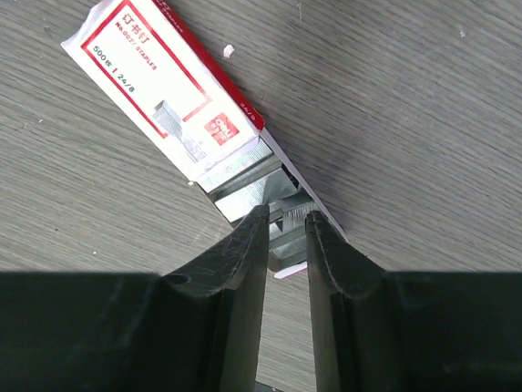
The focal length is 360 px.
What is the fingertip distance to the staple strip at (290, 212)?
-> 4 mm
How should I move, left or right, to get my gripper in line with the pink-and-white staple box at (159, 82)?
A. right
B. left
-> B. left
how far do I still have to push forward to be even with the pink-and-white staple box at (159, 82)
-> 24 mm
